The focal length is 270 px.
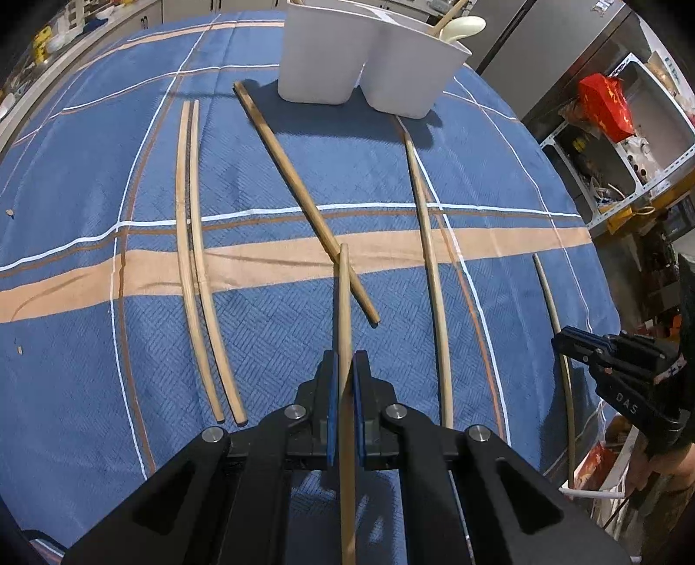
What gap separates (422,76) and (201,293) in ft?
0.767

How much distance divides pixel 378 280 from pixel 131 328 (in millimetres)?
139

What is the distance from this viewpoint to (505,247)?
0.195m

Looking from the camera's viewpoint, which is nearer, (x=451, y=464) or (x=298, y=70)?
(x=451, y=464)

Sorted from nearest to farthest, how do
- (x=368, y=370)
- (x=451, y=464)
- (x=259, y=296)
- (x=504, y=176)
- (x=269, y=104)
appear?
1. (x=451, y=464)
2. (x=368, y=370)
3. (x=259, y=296)
4. (x=269, y=104)
5. (x=504, y=176)

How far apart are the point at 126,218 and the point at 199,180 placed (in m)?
0.054

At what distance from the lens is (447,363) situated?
0.465 ft

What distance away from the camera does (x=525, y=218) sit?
0.723ft

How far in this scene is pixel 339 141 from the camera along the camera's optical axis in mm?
182

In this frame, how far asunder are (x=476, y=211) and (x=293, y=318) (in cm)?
16.9

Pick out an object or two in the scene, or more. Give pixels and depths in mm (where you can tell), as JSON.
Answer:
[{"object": "pale spoon", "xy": [462, 28]}, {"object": "blue plaid cloth", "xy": [108, 173]}, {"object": "white utensil holder", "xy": [347, 60], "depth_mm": 149}, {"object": "wooden chopstick", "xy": [345, 304], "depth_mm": 134}]

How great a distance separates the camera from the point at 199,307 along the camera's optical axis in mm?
120

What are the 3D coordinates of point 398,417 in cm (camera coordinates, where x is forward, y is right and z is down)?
(7.7, 1.6, 4.1)

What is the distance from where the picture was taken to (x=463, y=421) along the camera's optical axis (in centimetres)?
13.7

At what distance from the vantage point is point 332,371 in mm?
107

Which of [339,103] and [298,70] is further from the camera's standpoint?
[339,103]

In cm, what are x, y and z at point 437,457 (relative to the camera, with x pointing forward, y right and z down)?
(5.9, 2.5, 4.5)

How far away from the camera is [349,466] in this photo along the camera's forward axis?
0.347ft
